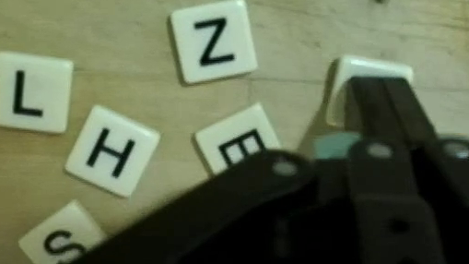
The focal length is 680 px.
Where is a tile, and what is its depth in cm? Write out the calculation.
Pixel: (119, 142)
Endpoints: (79, 135), (145, 168)
Span in the image = sqrt((145 - 79)^2 + (168 - 135)^2) = 74 px
Physical span ≈ 1.9 cm
Distance = focal length * physical span / span in the image = 680 * 1.9 / 74 = 17.5 cm
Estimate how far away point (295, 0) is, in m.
0.170
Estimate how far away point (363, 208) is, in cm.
10.1
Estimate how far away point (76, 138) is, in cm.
17.4
